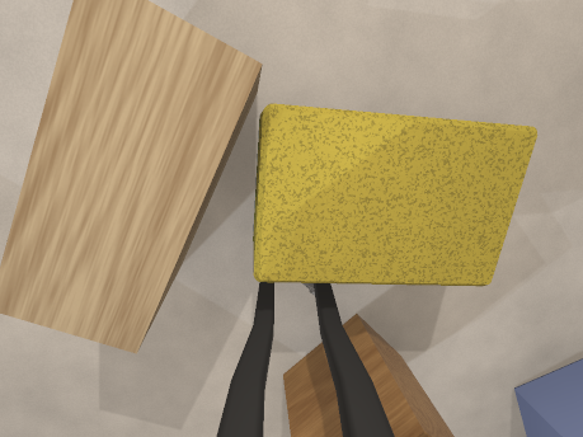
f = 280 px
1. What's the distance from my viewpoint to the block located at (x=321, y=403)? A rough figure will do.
~14 centimeters
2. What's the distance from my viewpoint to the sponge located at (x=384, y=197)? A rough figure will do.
~10 centimeters
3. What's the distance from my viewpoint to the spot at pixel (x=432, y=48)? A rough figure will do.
~12 centimeters
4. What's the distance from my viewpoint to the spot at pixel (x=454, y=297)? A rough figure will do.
~17 centimeters
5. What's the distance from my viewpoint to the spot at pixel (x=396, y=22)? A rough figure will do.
~12 centimeters
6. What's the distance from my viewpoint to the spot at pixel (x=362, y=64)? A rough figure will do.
~12 centimeters
